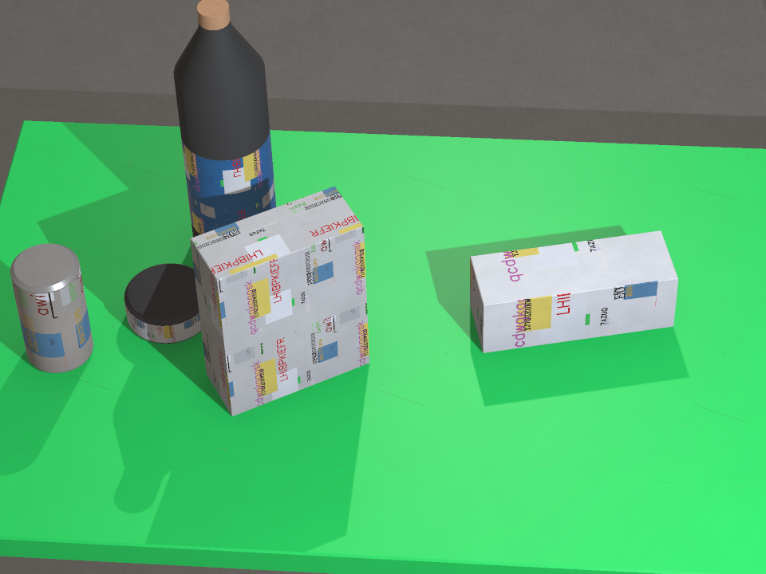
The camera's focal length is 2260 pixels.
distance from camera to the can @ x=163, y=304	7.3 feet
pixel x=282, y=201 z-depth	7.8 feet
the bottle @ x=223, y=123 depth	7.1 feet
the box @ x=282, y=300 camera range	6.9 feet
